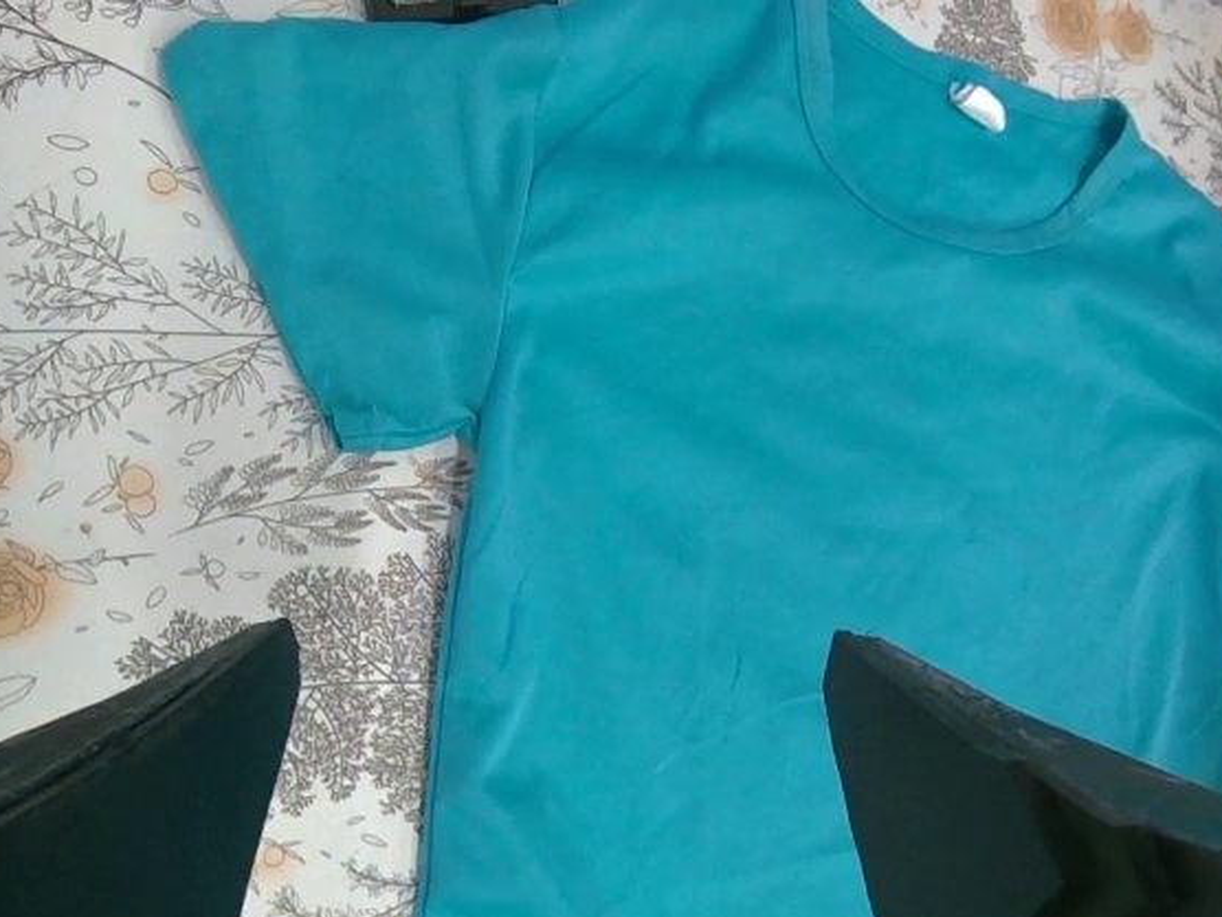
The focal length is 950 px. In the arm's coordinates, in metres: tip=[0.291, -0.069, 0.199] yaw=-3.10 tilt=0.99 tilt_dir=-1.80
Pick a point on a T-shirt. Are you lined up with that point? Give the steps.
T-shirt: at (875, 372)
Spot straight below the gripper: (363, 624)
Error right in the image ≈ 0.213 m
Error up in the image ≈ 0.105 m
Image right, in the arm's axes = (cos(yaw), sin(yaw)) = (cos(-3.10), sin(-3.10)) = (-0.999, -0.042)
Image up, in the arm's axes = (-sin(yaw), cos(yaw)) = (0.042, -0.999)
Move = error right × image right + error up × image up = 0.213 × (-0.999, -0.042) + 0.105 × (0.042, -0.999) = (-0.208, -0.114) m
New position = tip + move = (0.291, -0.069) + (-0.208, -0.114) = (0.083, -0.183) m
Distance to move = √((-0.208)² + (-0.114)²) = 0.237 m
Lined up (within 0.02 m)? 0.237 ≥ 0.02, so no
